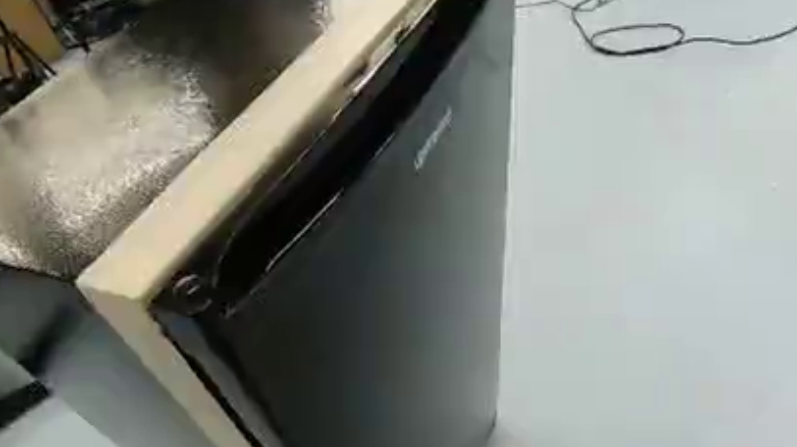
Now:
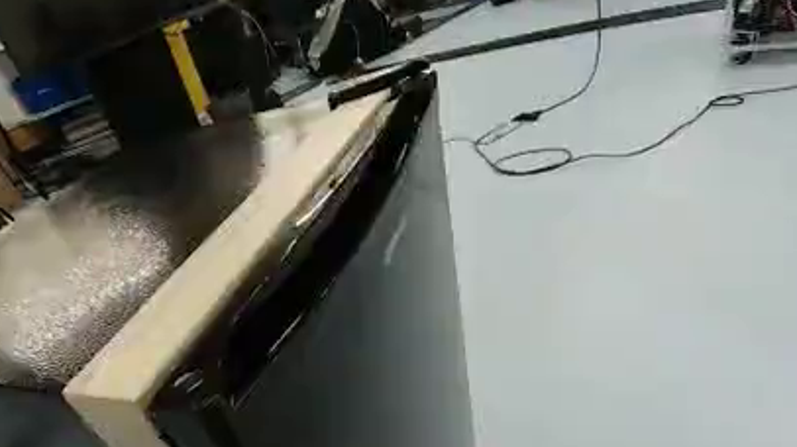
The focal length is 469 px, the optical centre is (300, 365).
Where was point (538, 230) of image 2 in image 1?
[625, 126]
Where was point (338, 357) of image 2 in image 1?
[351, 266]
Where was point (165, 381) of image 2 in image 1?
[165, 283]
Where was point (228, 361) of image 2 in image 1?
[230, 266]
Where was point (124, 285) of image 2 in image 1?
[143, 171]
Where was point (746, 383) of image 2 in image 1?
out of view
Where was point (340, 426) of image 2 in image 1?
[346, 334]
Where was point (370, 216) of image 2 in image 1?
[407, 110]
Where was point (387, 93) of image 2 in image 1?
out of view
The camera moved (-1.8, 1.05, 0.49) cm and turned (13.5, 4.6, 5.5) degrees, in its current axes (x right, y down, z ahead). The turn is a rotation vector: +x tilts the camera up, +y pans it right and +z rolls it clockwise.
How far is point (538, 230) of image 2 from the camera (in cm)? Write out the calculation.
In image 1: (625, 126)
Lens distortion: small
Corrected for the turn = (625, 126) rotated by (-13.5, -4.6, -5.5) degrees = (531, 236)
Parallax in x = 531 - 538 = -7 px, too small to triangulate
Depth by eye ~ 172.0 cm
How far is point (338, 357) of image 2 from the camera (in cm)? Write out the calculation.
In image 1: (351, 266)
Lens distortion: small
Corrected for the turn = (351, 266) rotated by (-13.5, -4.6, -5.5) degrees = (308, 376)
Parallax in x = 308 - 338 = -30 px
Pixels from centre = 308 - 300 = 8 px
Depth = (focal length * move right - pixels from centre * move ahead) / parallax = (469 * (-1.8) - 8 * 0.49) / (-30) = (-844.2 - 3.92) / (-30) = -848.12 / (-30) = 28.3 cm
